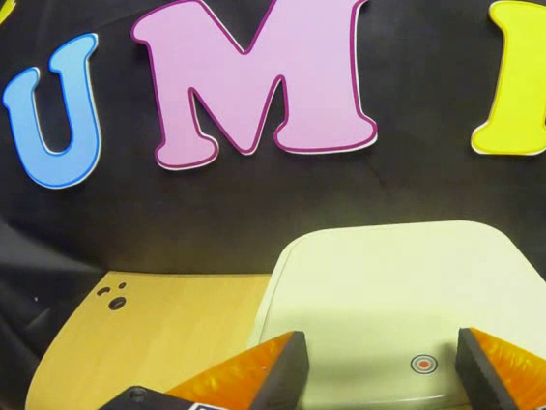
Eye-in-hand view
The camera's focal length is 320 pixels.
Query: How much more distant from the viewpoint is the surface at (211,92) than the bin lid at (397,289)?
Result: The surface at (211,92) is 9.3 inches farther back.
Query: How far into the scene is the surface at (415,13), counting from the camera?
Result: 11.9 inches from the camera.
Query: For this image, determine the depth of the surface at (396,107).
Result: Approximately 15.1 inches.
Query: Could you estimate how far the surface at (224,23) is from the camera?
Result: Looks like 14.3 inches.
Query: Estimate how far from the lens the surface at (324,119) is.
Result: 16.4 inches or so.
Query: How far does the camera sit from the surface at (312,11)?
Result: Looks like 13.1 inches.
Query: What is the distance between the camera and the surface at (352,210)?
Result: The surface at (352,210) sits about 19.7 inches away.
